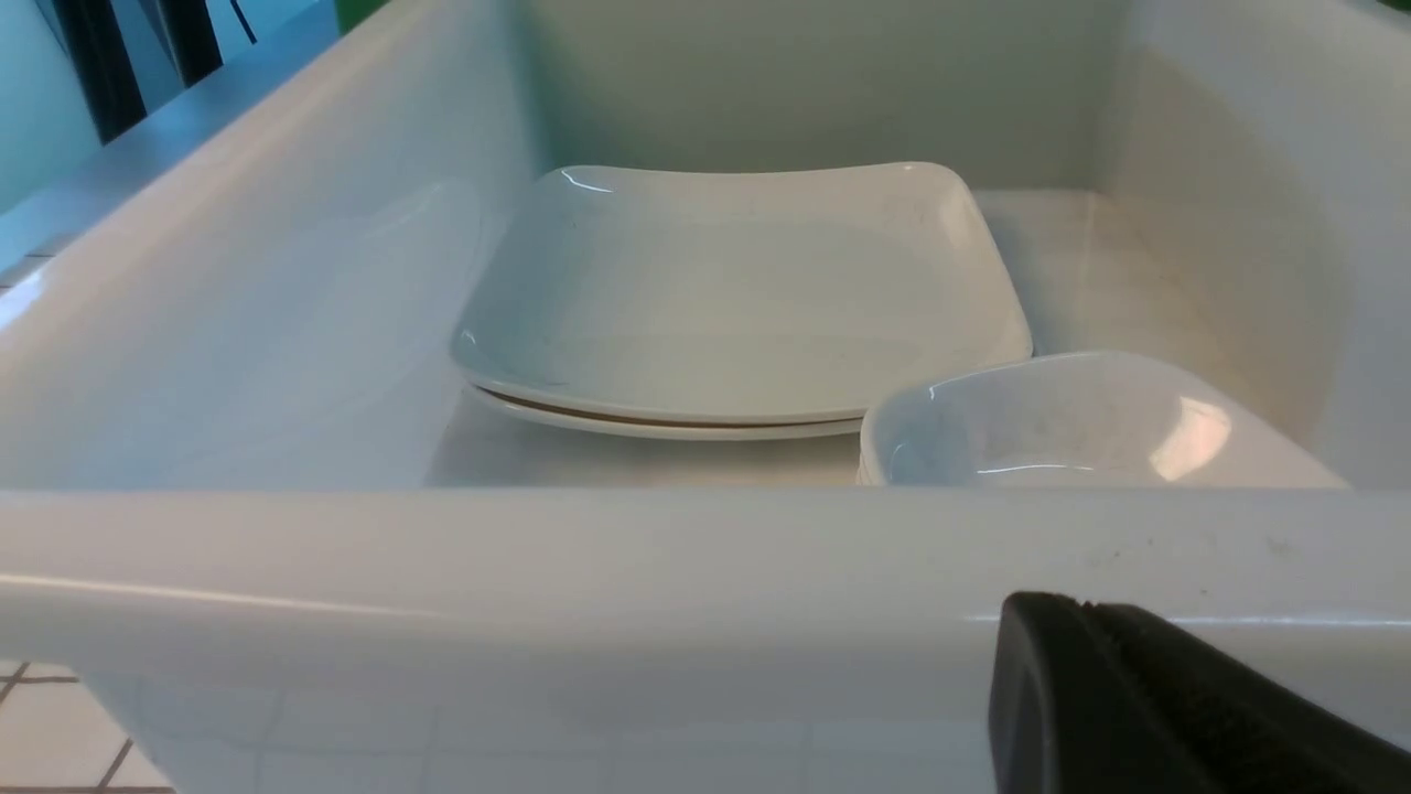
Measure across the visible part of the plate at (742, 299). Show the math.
Real size: about 24.1 cm
Edges: (471, 297), (1015, 292)
Size in the image = sqrt((1015 - 471)^2 + (297 - 292)^2) = 544 px
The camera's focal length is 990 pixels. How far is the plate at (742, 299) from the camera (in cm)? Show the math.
Distance from the camera = focal length * real size / size in the image = 990 * 24.1 / 544 = 43.9 cm
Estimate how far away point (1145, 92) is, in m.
0.526
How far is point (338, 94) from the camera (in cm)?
34.3
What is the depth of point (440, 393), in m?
0.403
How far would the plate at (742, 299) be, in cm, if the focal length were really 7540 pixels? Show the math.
Distance from the camera = focal length * real size / size in the image = 7540 * 24.1 / 544 = 334.0 cm
